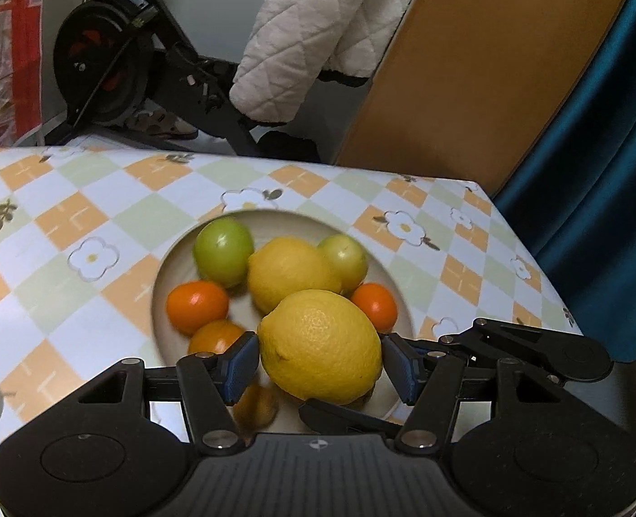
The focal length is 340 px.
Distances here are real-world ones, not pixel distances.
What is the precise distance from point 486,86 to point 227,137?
2.504ft

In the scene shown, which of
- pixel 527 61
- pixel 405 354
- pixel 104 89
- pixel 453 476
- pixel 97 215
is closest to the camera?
pixel 453 476

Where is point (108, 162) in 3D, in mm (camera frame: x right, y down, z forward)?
(-220, -101, 296)

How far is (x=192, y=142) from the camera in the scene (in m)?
1.183

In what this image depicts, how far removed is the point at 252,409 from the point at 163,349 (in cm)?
6.5

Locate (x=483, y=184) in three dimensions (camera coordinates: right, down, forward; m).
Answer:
(0.325, -0.146, 0.596)

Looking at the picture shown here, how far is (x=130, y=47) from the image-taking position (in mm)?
751

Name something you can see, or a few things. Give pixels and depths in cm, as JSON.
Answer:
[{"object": "plate", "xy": [164, 279], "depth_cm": 21.4}]

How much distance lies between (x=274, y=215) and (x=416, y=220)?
20.1 cm

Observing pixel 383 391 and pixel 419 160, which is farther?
pixel 419 160

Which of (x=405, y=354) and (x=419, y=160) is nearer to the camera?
(x=405, y=354)

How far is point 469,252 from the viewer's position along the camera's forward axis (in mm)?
405

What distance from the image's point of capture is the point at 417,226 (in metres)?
0.400

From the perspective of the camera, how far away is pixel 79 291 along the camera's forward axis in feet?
0.669

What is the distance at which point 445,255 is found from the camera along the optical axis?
38.2 centimetres

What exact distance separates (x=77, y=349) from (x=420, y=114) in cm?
57.8

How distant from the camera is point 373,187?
1.391 ft

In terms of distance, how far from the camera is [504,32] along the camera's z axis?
387 mm
